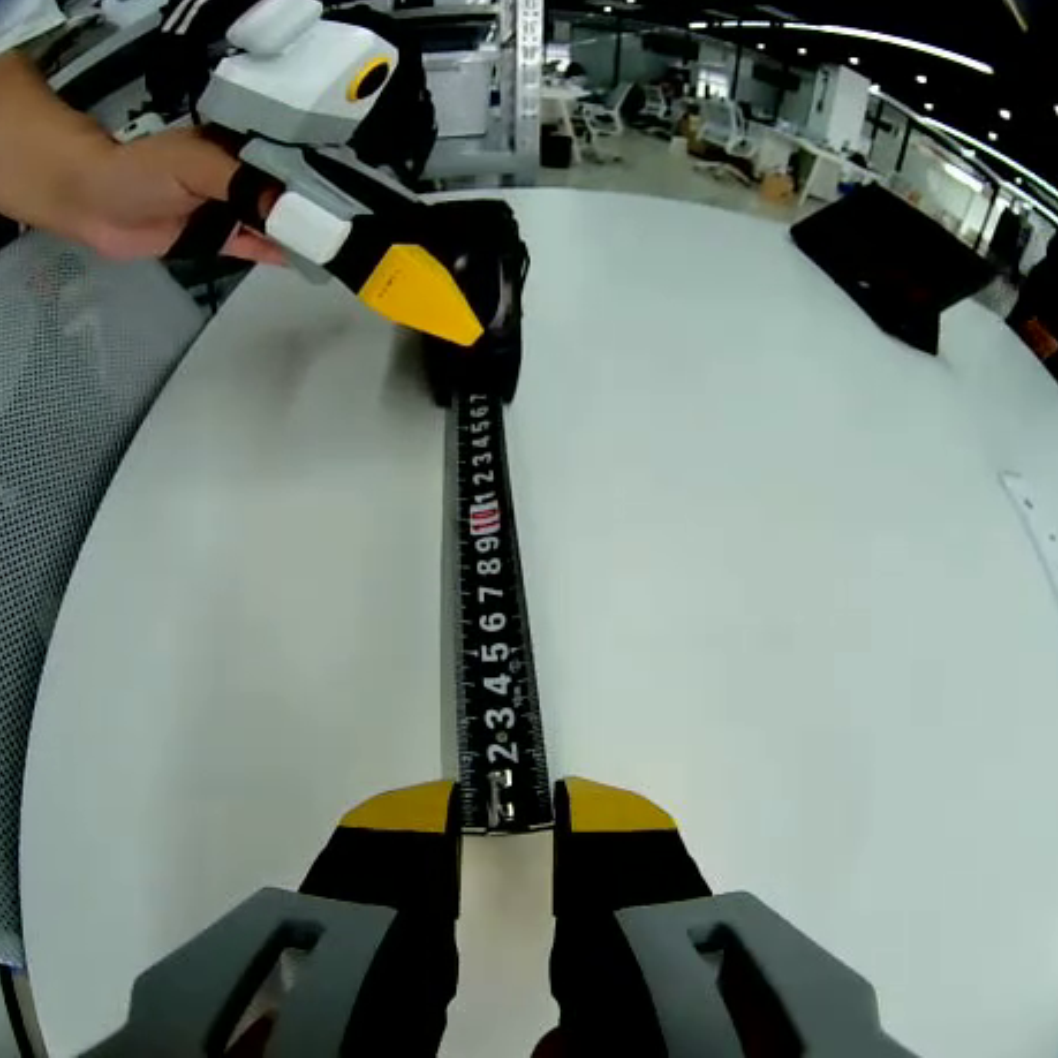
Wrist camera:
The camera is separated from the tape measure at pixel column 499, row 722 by 11.8 centimetres.
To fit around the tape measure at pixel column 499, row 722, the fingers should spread 2.0 centimetres.
